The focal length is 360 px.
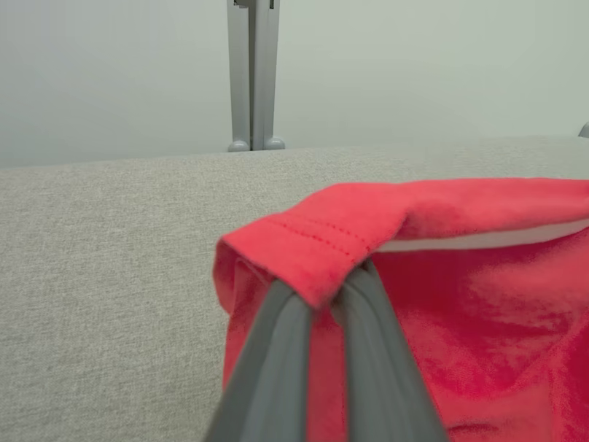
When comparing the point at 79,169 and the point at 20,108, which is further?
the point at 20,108

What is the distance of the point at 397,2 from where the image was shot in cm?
58.5

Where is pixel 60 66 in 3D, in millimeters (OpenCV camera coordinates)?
(-338, -223, 508)

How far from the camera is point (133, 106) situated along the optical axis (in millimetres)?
573

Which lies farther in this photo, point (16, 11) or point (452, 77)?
point (452, 77)

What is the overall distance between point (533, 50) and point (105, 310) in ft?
3.04

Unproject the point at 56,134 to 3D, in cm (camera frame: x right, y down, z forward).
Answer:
(-37.6, -13.7, 56.5)

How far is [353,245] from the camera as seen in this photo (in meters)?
0.08

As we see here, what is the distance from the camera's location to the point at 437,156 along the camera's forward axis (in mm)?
397

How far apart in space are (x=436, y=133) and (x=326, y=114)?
0.922 feet

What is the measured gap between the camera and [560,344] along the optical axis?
0.17 metres

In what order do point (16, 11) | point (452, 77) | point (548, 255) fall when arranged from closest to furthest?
point (548, 255) < point (16, 11) < point (452, 77)

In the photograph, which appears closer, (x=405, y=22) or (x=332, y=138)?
(x=405, y=22)

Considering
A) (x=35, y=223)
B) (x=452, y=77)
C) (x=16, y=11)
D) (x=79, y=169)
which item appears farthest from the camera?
(x=452, y=77)

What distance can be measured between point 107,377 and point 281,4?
55.9 cm

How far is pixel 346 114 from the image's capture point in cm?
69.4

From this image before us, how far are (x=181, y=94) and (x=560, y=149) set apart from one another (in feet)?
1.89

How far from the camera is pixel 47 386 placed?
170mm

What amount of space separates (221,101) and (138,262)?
1.463ft

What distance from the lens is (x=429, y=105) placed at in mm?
739

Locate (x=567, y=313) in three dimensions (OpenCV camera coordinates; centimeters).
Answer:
(13.5, 4.6, 16.8)

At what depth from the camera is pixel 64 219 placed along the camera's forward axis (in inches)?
10.25

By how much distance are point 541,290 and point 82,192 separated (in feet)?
1.05
